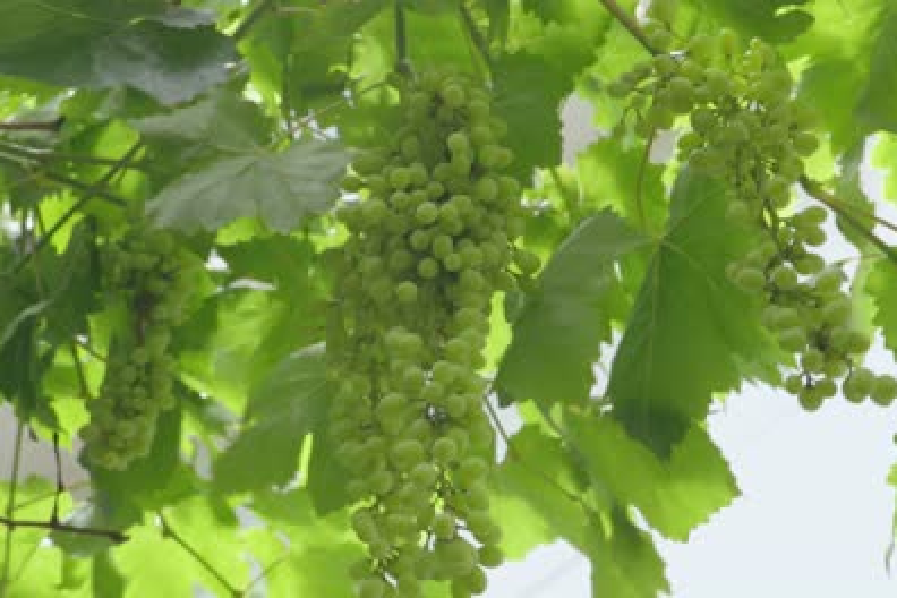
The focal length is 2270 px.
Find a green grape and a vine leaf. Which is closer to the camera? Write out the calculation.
Green grape: at (759, 193), depth ≈ 117.4 cm
Vine leaf: at (687, 322), depth ≈ 133.5 cm
Depths: 117.4 < 133.5
Answer: green grape
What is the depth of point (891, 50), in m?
1.344
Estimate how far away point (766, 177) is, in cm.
118.1
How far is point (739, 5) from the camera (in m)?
1.335
